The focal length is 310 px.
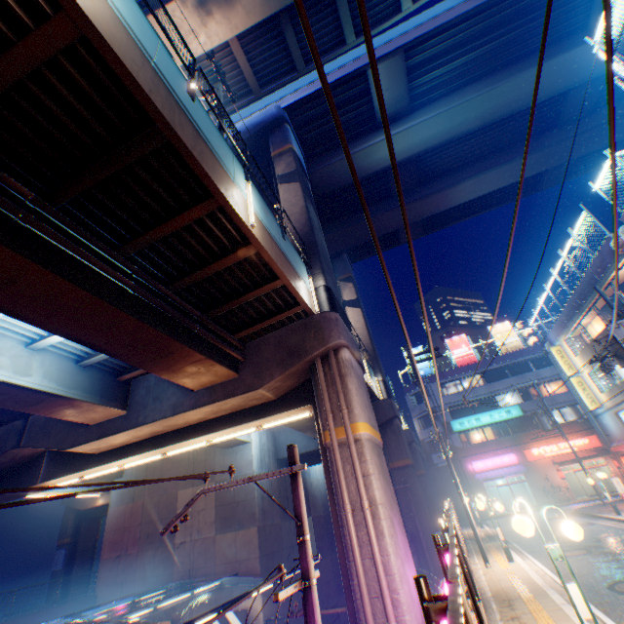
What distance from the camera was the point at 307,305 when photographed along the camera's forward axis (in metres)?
11.6

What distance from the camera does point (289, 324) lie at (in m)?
12.9

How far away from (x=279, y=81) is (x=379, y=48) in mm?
7101

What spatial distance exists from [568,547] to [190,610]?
2010cm

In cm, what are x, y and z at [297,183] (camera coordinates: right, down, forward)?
(-78, -710, 1728)

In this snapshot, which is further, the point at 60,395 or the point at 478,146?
the point at 478,146

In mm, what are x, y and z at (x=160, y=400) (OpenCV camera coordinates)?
(-6245, 3635, 12852)

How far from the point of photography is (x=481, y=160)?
26.8 m

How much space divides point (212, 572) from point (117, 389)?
1361 cm

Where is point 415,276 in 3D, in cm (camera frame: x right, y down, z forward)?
(109, -37, 327)

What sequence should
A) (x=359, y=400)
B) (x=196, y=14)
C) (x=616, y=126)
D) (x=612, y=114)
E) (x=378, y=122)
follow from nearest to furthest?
(x=612, y=114) → (x=359, y=400) → (x=196, y=14) → (x=378, y=122) → (x=616, y=126)

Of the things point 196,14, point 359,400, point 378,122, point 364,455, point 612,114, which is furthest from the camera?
point 378,122

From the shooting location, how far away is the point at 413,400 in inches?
1677

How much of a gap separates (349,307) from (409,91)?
16.9m

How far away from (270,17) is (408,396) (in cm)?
4085

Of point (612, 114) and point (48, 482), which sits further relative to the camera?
point (48, 482)

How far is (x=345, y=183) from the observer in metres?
24.9

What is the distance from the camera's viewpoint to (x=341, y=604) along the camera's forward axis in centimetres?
2602

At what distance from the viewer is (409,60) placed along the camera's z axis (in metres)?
20.1

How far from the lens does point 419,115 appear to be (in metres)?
22.1

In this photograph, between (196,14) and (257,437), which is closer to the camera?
(196,14)

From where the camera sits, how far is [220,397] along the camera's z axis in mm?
11852

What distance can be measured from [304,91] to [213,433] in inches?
855
